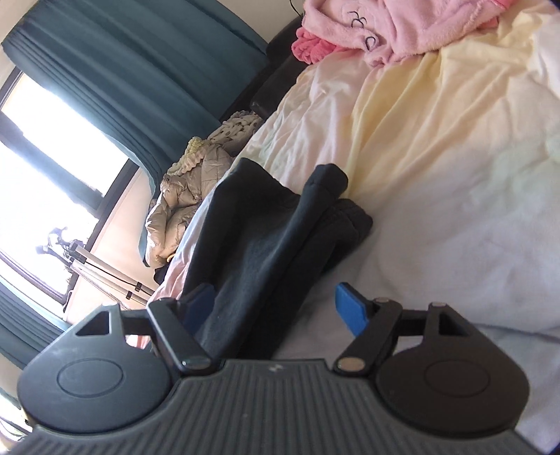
Of the beige jacket at column 182, row 207 and the sheet at column 437, row 195, the more remote from the camera is the beige jacket.
As for the pink fleece robe at column 391, row 27 and the point at column 163, row 287, the farther away is the point at column 163, row 287.
The vector from the sheet at column 437, row 195 to the pink fleece robe at column 391, row 27 has a length of 31.2 cm.
Out of the point at column 244, row 47 and the point at column 111, row 289, the one further from the camera is the point at column 244, row 47.
The z-distance from the camera to the point at column 70, row 138 is 126.0 cm.
Looking through the camera, the point at column 81, row 142 is about 130.5 cm away.
The z-distance from the camera to the point at column 202, row 97 is 142.3 cm.
